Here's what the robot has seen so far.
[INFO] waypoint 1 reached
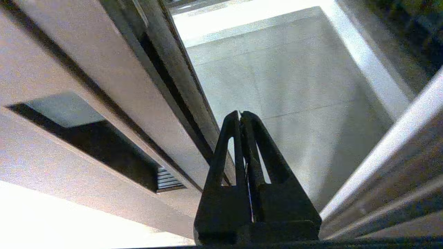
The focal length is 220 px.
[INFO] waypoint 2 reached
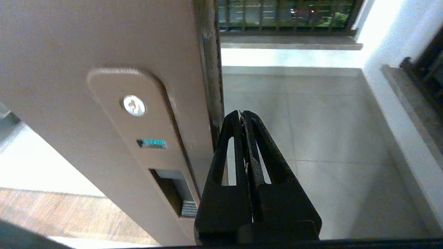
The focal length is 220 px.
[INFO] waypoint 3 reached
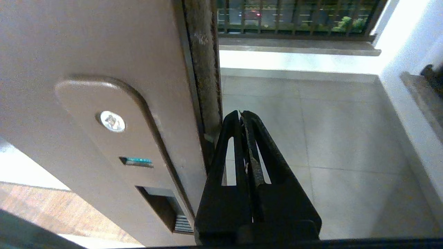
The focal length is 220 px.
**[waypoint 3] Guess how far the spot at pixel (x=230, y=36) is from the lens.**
177.5 cm

